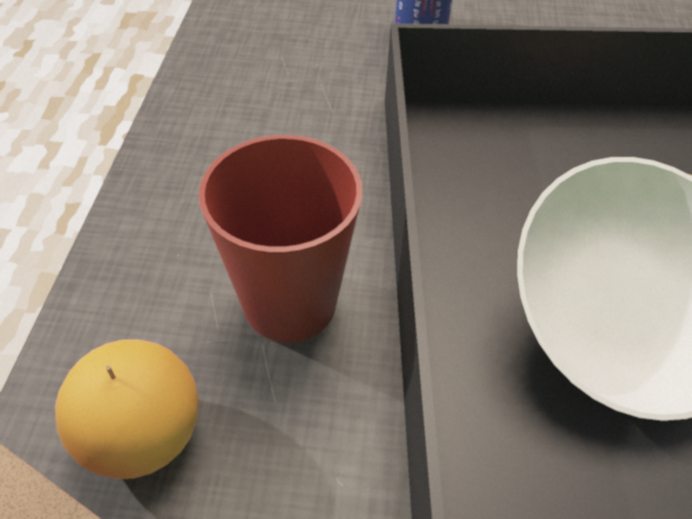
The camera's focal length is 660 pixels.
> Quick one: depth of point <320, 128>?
552 mm
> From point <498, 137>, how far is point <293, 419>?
297 mm
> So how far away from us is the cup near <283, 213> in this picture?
420 mm
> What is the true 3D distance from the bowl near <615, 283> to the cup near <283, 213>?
217 mm
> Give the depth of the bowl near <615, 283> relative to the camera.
418 mm
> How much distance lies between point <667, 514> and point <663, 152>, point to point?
303 mm
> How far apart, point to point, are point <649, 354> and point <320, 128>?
306 mm
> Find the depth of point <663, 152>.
538 mm
